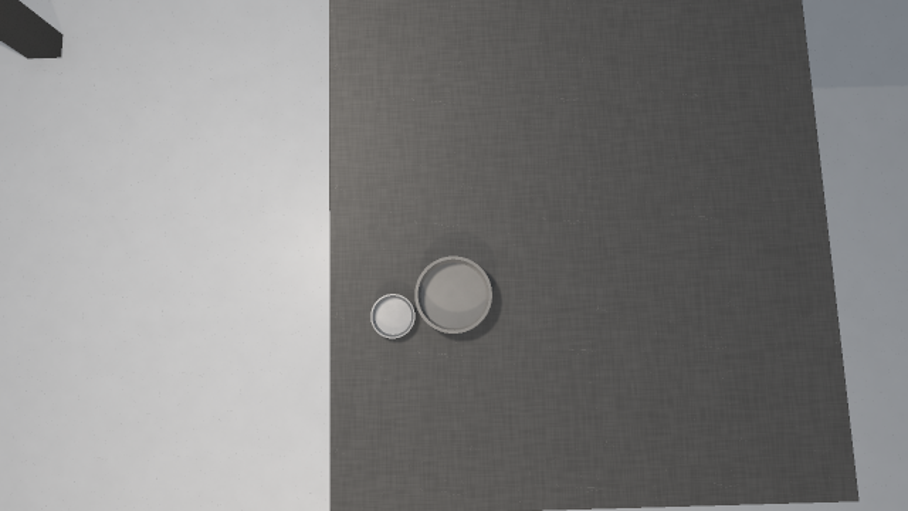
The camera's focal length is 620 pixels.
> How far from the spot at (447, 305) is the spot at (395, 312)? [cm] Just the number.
8.4
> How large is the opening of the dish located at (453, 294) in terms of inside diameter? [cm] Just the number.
11.1
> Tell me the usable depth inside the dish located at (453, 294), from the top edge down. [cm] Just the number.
1.5
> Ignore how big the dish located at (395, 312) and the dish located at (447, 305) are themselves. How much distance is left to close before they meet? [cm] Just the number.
0.7
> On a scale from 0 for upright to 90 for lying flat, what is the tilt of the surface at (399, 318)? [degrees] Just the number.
90
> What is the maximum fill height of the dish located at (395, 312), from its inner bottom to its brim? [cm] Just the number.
0.8
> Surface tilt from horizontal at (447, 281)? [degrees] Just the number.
0
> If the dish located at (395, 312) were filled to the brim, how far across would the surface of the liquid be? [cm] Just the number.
6.5
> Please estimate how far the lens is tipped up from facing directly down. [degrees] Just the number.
8
